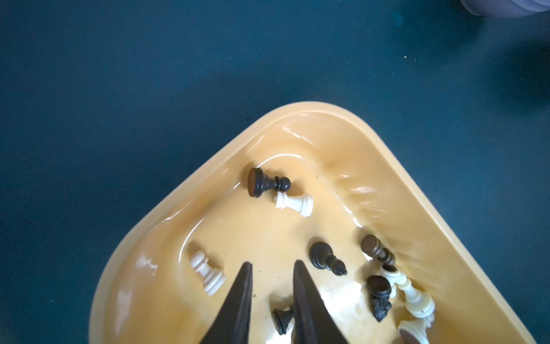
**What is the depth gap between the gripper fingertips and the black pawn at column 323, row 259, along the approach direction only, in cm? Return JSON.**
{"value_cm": 3.9}

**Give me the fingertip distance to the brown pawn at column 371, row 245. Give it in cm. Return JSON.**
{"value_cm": 10.2}

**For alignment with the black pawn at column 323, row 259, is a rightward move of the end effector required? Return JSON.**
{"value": true}

